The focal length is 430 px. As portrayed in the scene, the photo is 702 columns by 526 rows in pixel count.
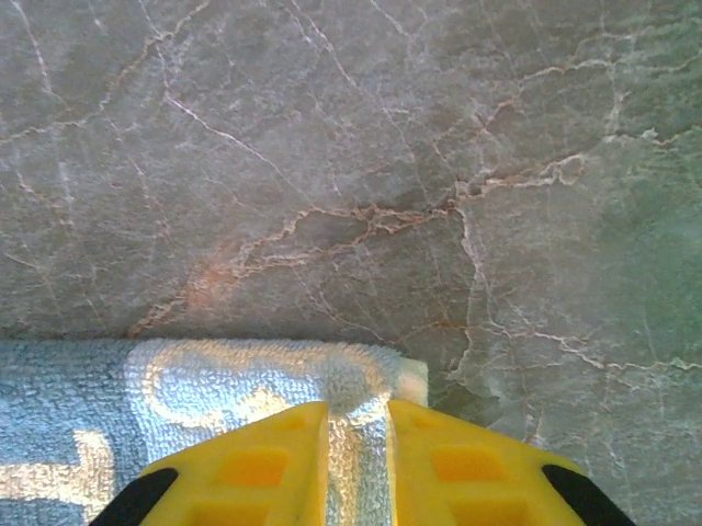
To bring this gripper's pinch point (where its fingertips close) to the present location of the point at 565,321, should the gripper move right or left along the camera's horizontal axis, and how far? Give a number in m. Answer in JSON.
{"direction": "right", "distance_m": 0.046}

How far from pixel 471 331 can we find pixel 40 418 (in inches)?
4.49

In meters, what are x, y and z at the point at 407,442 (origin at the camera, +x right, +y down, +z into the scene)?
(0.009, 0.031, 0.072)

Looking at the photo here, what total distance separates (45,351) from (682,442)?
0.15 m

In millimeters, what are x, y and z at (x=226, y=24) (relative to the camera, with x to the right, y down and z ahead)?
(-29, -52, 94)

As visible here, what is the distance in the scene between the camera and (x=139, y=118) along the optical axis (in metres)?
0.10

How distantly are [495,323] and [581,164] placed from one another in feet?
0.13

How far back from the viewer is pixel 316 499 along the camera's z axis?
7.3cm

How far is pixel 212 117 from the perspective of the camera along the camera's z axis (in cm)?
9.7

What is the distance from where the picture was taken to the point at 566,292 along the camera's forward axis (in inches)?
3.68

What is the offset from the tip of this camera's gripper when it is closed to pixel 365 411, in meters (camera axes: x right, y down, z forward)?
(0.002, 0.000, 0.005)

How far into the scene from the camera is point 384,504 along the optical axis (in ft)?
0.34

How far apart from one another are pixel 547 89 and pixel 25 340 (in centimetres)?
14.1

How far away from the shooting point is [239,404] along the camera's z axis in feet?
0.34

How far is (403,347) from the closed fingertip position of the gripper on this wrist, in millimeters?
19

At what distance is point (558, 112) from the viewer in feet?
0.29

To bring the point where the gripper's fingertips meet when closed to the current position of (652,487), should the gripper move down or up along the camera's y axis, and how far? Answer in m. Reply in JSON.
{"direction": "down", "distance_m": 0.017}

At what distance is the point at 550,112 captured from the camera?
88 millimetres

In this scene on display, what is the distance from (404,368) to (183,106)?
3.09 inches

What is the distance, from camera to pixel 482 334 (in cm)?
9.7

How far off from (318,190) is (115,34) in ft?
0.19

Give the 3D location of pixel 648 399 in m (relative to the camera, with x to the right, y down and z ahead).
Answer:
(0.065, 0.031, 0.095)
